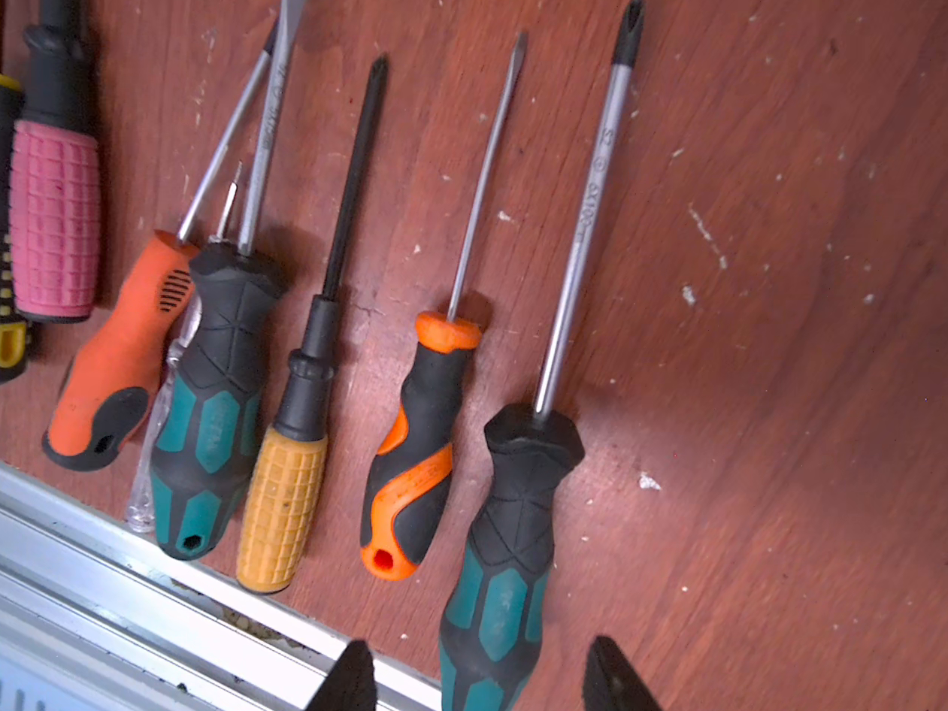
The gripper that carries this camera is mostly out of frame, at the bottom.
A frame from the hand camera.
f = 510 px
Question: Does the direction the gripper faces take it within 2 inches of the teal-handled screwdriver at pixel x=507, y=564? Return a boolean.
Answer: True

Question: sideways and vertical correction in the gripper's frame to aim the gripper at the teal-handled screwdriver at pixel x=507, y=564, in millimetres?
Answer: right by 4, down by 21

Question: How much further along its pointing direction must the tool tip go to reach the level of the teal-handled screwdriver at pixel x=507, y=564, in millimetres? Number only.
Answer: 47

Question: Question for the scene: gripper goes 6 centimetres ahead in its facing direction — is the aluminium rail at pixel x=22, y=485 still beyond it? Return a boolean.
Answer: True

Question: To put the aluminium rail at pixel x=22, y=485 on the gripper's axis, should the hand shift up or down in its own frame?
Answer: down

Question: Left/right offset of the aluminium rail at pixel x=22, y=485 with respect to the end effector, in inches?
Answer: left by 7.4

